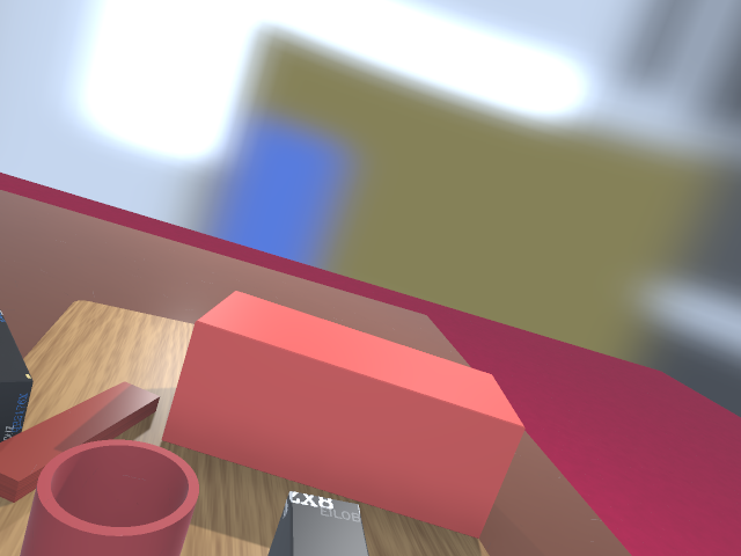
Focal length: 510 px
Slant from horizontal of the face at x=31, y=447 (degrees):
0
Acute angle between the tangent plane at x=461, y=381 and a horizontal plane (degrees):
0
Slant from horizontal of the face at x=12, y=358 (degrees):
0
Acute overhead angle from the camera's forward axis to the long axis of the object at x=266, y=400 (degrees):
87
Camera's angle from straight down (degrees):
80
